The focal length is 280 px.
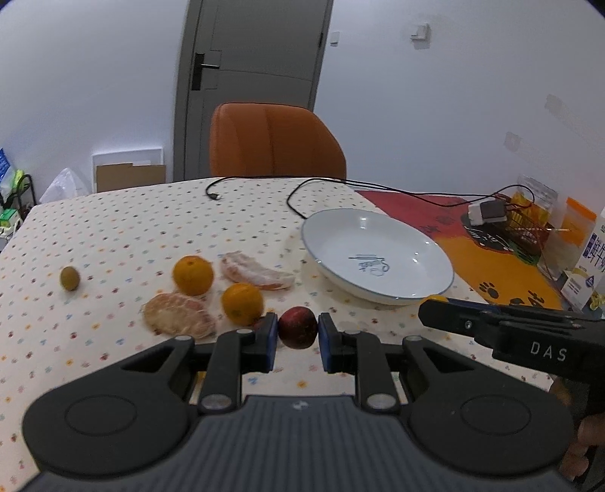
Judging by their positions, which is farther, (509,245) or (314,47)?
(314,47)

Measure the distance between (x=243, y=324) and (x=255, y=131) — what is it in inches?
23.12

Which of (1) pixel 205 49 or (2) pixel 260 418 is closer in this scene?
(2) pixel 260 418

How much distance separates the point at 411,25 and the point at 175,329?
136.5cm

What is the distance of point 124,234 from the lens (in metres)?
0.339

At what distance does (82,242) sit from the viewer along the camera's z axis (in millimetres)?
307

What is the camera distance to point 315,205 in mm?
508

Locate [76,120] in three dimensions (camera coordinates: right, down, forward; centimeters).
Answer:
(-127.4, -75.5, 109.4)

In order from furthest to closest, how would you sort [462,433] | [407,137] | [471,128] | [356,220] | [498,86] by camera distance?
[407,137]
[471,128]
[498,86]
[356,220]
[462,433]

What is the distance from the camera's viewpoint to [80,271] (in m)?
0.262

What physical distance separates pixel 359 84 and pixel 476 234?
109.9 centimetres

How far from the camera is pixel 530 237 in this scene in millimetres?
546

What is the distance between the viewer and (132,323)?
226 mm

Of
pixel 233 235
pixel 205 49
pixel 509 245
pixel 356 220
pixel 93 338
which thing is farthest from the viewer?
pixel 205 49

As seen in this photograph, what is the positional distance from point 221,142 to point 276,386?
0.538m

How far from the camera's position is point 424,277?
34.8cm

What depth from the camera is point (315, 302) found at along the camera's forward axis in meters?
0.294

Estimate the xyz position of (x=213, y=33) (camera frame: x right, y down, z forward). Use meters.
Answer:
(-0.488, -1.243, 1.178)

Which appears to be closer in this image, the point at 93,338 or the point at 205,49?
the point at 93,338

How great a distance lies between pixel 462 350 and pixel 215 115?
2.175 ft

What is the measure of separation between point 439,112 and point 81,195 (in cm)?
177.1

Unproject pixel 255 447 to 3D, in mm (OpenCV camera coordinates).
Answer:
(-9, 38, 45)

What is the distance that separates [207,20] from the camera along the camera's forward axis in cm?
111.4
